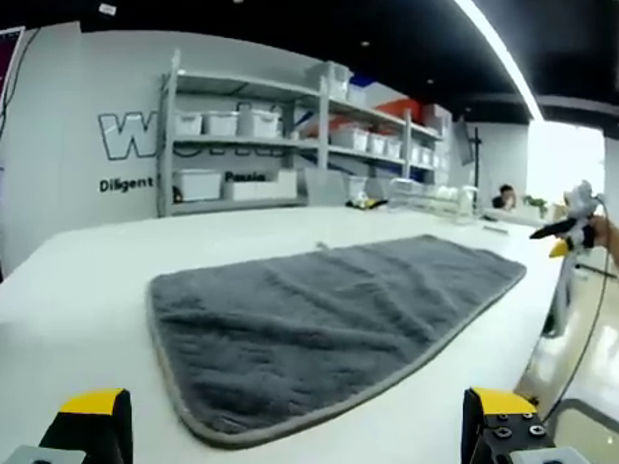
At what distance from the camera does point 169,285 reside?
34.9cm

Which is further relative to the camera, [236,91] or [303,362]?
[236,91]

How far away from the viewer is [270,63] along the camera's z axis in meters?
3.045

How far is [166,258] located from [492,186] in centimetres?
637.5

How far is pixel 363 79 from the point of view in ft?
13.294

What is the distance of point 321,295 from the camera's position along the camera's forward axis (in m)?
0.336

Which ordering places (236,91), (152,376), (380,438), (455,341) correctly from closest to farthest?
(380,438), (152,376), (455,341), (236,91)

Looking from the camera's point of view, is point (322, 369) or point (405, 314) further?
point (405, 314)

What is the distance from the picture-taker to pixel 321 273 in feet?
1.405

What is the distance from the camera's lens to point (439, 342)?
23.7 centimetres

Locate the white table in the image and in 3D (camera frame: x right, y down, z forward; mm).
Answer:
[72, 337], at (-240, 98, 203)

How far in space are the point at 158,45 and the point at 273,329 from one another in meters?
3.182

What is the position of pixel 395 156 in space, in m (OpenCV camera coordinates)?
(1.171, -1.045, 3.730)

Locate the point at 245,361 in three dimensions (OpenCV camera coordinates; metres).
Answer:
(-0.049, 0.099, 0.201)

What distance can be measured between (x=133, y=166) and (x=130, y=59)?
1.137 metres

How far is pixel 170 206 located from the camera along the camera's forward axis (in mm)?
2107

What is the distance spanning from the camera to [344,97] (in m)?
3.006

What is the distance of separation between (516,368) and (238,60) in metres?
3.473
